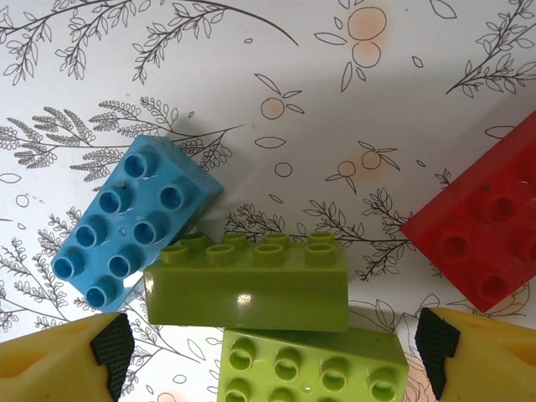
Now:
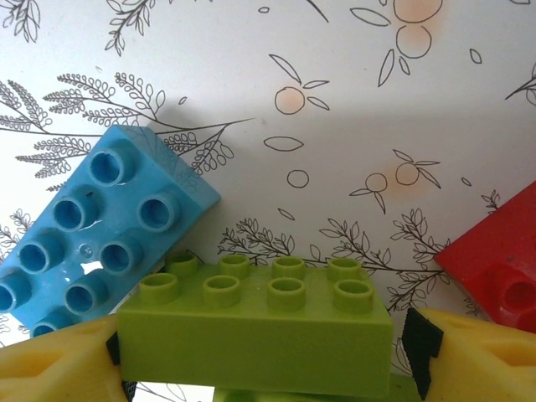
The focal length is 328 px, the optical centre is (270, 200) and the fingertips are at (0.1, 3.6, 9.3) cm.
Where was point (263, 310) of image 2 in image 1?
[251, 266]
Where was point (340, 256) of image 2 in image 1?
[321, 231]
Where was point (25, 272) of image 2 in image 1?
[80, 248]
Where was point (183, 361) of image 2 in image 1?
[194, 305]
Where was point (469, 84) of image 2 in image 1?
[414, 84]
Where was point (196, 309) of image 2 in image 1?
[201, 266]
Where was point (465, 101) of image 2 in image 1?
[413, 98]
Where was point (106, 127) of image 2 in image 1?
[134, 138]
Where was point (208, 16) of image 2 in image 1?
[206, 49]
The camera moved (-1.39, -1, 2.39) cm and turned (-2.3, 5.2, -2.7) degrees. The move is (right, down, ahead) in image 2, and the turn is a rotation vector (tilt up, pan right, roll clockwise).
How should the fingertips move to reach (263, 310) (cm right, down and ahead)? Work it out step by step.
In image 1: (251, 266)
Lens distortion: small
Corrected for the turn = (251, 266) rotated by (2.3, -5.2, 2.7) degrees = (218, 251)
Parallax in y = 251 - 310 = -59 px
Pixels from centre = 251 - 200 = 51 px
Depth = (focal length * move down - pixels from centre * move ahead) / parallax = (328 * (-1) - 51 * 2.39) / (-59) = (-328 - 121.89) / (-59) = -449.89 / (-59) = 7.6 cm
Right of the camera = (x - centre x) * depth / focal length = (263 - 270) * 7.6 / 328 = -0.2 cm
Down from the camera = (y - centre y) * depth / focal length = (310 - 200) * 7.6 / 328 = 2.5 cm
Offset = (right, down, depth) - fingertips = (-0.2, 2.5, 7.6) - (0.1, 3.6, 9.3) = (-0.3, -1.1, -1.7) cm
Between the fingers? maybe
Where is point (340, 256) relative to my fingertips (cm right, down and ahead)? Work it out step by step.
In image 1: (321, 231)
Lens distortion: small
Corrected for the turn = (321, 231) rotated by (2.3, -5.2, 2.7) degrees = (290, 219)
Parallax in x = 290 - 340 = -50 px
Pixels from centre = 290 - 270 = 20 px
Depth = (focal length * move right - pixels from centre * move ahead) / parallax = (328 * (-1.39) - 20 * 2.39) / (-50) = (-455.92 - 47.8) / (-50) = -503.72 / (-50) = 10.1 cm
Right of the camera = (x - centre x) * depth / focal length = (340 - 270) * 10.1 / 328 = 2.2 cm
Down from the camera = (y - centre y) * depth / focal length = (256 - 200) * 10.1 / 328 = 1.7 cm
Offset = (right, down, depth) - fingertips = (2.2, 1.7, 10.1) - (0.1, 3.6, 9.3) = (2.1, -1.9, 0.8) cm
Between the fingers? maybe
